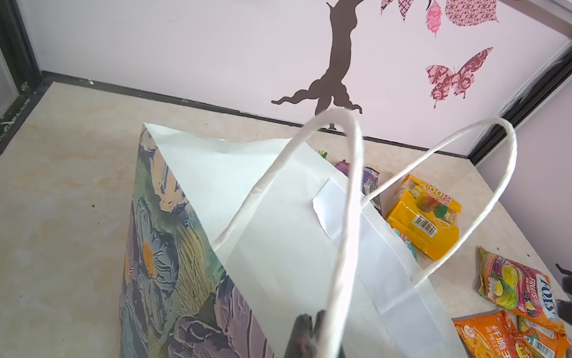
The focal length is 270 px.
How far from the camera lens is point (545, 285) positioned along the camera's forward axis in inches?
20.63

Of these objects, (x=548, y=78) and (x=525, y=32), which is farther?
(x=548, y=78)

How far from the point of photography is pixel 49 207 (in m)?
0.397

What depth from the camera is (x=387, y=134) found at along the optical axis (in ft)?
2.632

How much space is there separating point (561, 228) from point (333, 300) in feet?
3.097

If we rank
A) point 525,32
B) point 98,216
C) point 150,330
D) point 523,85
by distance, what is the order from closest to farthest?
1. point 150,330
2. point 98,216
3. point 525,32
4. point 523,85

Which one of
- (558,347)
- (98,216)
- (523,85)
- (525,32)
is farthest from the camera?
(523,85)

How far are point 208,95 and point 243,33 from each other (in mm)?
154

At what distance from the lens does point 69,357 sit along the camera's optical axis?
308 millimetres

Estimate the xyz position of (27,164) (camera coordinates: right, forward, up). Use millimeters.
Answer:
(-367, 425, 19)

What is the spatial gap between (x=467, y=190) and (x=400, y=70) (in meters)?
0.378

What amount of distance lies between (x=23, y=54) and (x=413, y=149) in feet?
2.909

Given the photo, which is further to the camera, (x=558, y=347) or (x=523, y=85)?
(x=523, y=85)

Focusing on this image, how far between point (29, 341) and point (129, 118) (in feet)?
1.135

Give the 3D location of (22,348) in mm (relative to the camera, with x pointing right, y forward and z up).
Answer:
(-266, 305, -161)

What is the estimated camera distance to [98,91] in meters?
0.550

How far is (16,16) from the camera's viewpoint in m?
0.474

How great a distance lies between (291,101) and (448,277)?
0.508 m

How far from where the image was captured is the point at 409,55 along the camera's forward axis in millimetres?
635

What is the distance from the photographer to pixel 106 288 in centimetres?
35.6

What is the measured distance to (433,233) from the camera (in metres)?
0.501

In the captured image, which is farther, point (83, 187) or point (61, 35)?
point (61, 35)

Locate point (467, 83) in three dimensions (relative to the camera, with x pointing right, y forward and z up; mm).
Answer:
(512, 716, 251)
